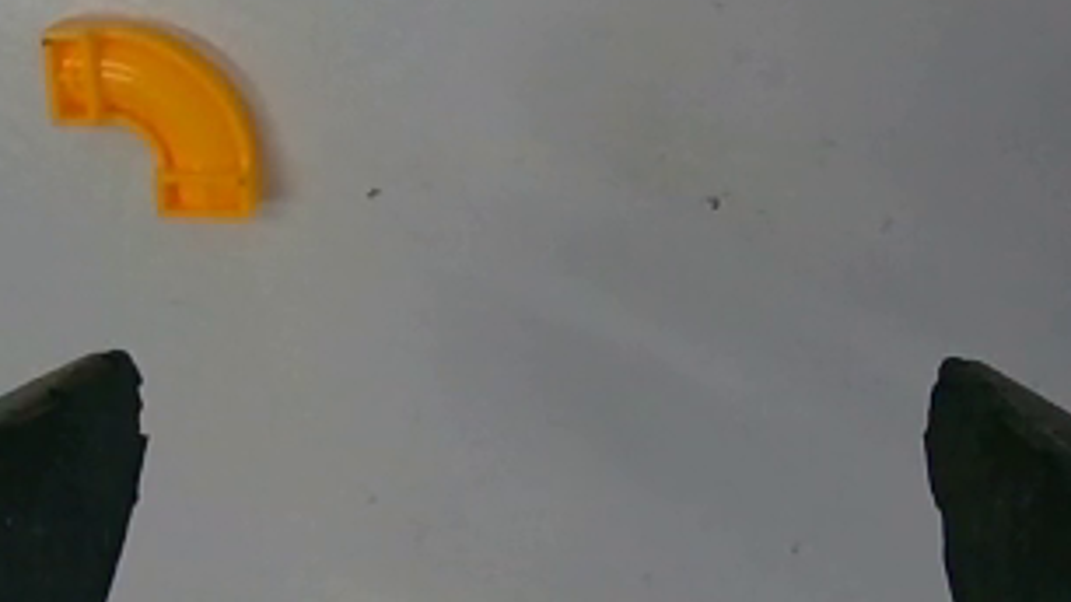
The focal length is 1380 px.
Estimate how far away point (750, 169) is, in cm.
23.4
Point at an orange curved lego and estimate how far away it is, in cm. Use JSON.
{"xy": [155, 113], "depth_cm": 22.7}
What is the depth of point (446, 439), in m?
0.25
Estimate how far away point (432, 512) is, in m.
0.26
